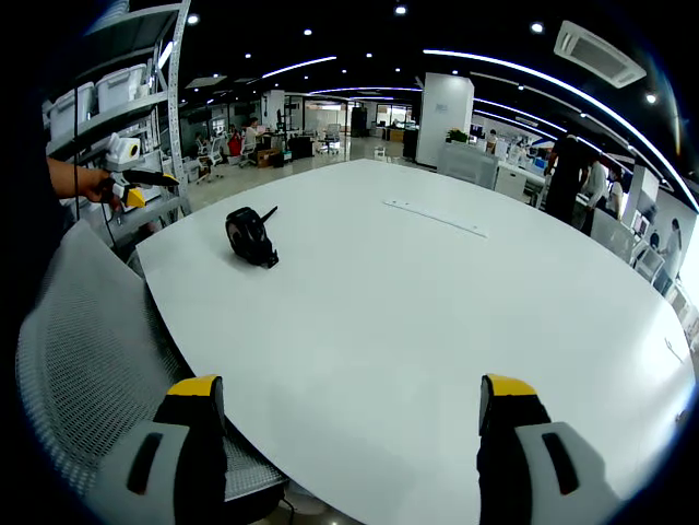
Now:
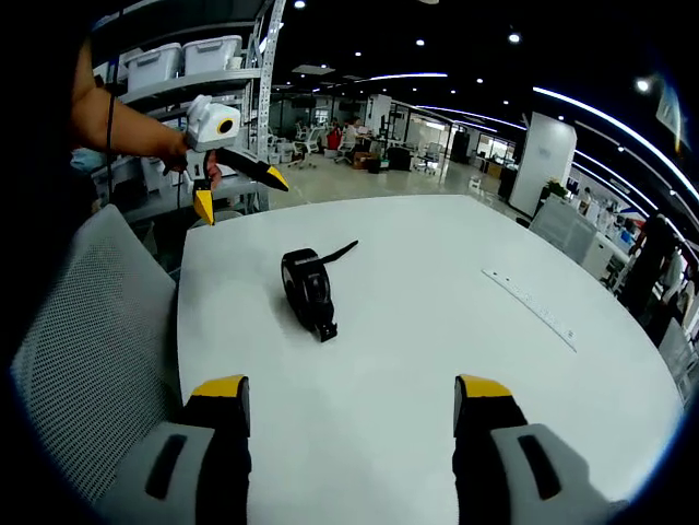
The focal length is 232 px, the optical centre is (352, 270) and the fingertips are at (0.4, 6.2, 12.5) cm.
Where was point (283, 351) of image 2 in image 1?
[239, 282]
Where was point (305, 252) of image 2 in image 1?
[243, 209]
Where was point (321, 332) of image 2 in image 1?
[266, 262]
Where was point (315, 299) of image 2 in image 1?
[257, 236]
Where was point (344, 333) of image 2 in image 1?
[283, 259]
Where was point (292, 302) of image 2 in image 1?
[239, 252]
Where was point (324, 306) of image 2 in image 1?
[265, 242]
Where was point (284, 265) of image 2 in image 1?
[229, 223]
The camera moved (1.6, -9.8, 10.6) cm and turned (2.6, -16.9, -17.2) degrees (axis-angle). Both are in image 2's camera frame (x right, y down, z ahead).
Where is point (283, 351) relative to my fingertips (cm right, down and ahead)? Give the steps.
Match in image 1: (239, 282)
Lens distortion: too large to triangulate
Depth ≈ 25.6 cm
Right of the camera ≈ -8.2 cm
Down from the camera ≈ 9.7 cm
Offset = (right, down, depth) − fingertips = (-8.2, 9.7, 25.6) − (0.4, 6.2, 12.5) = (-8.6, 3.5, 13.1) cm
Would closing now pinch that exact spot? no
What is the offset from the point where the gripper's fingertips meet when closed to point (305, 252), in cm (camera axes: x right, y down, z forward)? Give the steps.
Match in image 1: (243, 209)
Lens distortion: too large to triangulate
Depth ≈ 28.5 cm
Right of the camera ≈ -5.9 cm
Down from the camera ≈ -2.3 cm
Offset = (right, down, depth) − fingertips = (-5.9, -2.3, 28.5) − (0.4, 6.2, 12.5) = (-6.3, -8.5, 16.0) cm
Would closing now pinch that exact spot? no
